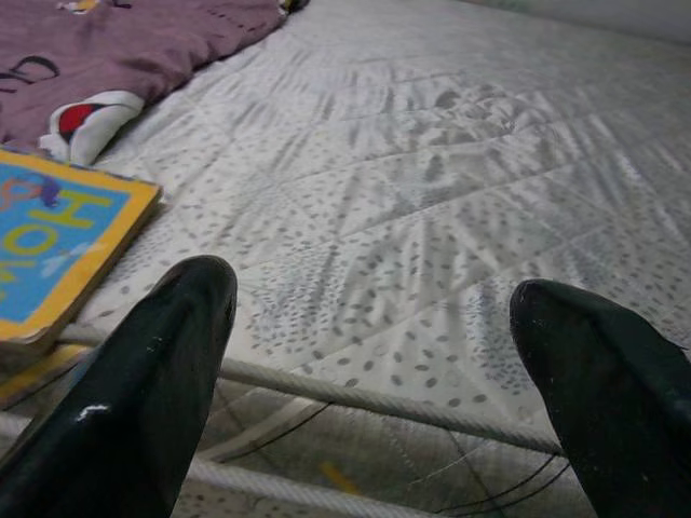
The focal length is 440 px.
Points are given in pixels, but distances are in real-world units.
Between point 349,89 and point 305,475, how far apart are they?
0.510 meters

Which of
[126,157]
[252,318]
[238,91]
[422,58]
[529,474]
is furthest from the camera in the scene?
[422,58]

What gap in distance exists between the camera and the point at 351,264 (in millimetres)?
342

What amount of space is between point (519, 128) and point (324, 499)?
521 mm

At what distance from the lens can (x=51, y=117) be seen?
40.2 centimetres

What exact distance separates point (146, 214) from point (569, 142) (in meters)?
0.522

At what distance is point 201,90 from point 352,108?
0.193 m

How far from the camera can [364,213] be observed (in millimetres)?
395

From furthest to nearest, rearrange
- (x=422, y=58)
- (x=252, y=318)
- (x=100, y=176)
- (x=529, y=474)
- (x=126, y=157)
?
(x=422, y=58)
(x=126, y=157)
(x=100, y=176)
(x=252, y=318)
(x=529, y=474)

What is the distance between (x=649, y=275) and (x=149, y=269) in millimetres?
409

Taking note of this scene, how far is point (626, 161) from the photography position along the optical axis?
561mm

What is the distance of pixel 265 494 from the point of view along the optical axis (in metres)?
0.267

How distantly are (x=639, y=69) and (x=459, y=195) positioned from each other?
79.9cm

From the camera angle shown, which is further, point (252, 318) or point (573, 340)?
point (252, 318)

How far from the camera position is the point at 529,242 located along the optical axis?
393mm

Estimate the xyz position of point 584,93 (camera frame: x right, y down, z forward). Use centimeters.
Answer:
(41.1, -28.8, 75.4)

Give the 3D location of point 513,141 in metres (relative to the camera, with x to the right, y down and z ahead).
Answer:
(0.211, -0.149, 0.556)

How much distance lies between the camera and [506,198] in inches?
17.61

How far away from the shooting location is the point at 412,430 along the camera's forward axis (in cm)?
25.2

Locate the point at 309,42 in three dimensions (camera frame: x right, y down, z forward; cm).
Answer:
(-6.6, -37.6, 75.7)

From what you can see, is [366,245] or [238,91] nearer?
[366,245]

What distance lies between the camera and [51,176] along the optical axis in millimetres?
344

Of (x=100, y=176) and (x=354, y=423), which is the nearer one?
(x=354, y=423)
